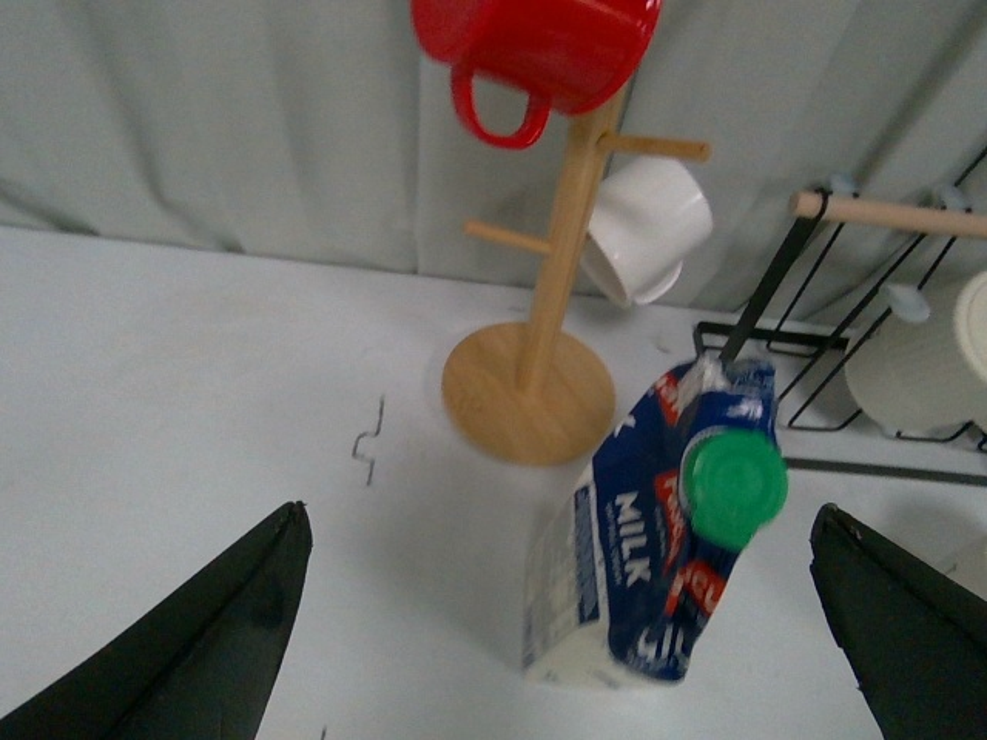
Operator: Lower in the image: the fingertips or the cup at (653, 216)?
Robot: The fingertips
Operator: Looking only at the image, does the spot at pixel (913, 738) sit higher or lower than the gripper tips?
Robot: Lower
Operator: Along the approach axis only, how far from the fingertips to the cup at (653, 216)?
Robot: ~25.9 cm
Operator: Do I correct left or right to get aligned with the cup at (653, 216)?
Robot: Right
